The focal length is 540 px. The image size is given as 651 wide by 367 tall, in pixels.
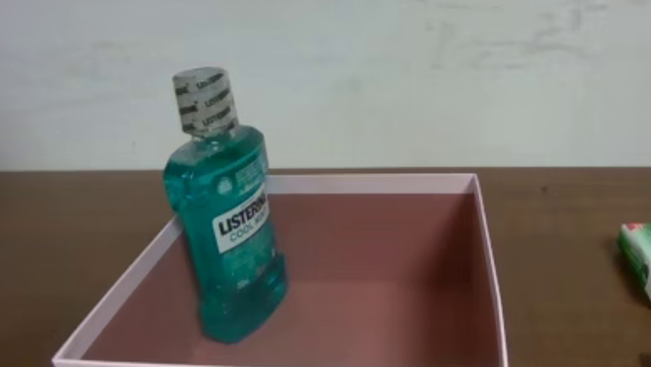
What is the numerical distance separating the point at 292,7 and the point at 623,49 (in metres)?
0.347

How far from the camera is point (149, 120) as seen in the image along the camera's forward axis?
66.9 cm

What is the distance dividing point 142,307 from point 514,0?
45.2 centimetres

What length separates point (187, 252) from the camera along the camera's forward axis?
360 millimetres

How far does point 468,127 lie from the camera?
1.981 feet

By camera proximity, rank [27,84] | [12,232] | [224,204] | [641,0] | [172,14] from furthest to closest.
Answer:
[27,84]
[172,14]
[12,232]
[641,0]
[224,204]

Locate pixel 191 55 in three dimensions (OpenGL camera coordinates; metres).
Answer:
(-0.143, 0.138, -0.626)

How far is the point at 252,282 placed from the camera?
1.212 feet

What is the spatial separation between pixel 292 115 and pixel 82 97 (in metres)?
0.245

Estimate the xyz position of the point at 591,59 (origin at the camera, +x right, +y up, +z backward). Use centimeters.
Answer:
(28.1, 13.2, -55.0)

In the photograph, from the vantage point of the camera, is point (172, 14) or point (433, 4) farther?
point (172, 14)

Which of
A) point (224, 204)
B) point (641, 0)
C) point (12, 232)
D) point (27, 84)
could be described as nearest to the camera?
point (224, 204)

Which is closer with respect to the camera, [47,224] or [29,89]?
[47,224]

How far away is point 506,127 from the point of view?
596 mm

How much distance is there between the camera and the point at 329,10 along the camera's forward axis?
0.580m

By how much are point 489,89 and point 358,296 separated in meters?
0.300

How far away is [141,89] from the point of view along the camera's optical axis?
65.3 cm

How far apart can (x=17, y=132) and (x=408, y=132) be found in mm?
469

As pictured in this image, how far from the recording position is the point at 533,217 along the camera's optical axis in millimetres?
496

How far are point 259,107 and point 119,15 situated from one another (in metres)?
0.172

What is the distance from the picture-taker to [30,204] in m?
0.624

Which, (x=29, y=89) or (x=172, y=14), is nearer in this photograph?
(x=172, y=14)

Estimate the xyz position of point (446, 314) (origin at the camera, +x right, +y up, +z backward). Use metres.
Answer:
(0.087, -0.094, -0.377)
